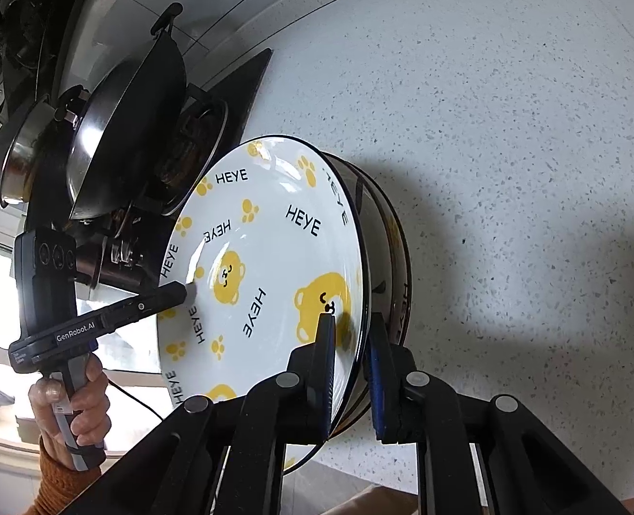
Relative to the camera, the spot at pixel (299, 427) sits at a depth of 6.8 cm.
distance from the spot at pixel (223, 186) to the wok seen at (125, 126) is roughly 14.7 cm
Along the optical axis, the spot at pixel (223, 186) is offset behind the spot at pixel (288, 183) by 4.1 cm.
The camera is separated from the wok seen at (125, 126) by 23.0 cm.
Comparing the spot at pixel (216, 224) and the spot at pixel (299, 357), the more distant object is the spot at pixel (216, 224).
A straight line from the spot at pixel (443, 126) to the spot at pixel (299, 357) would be 14.3 cm long.
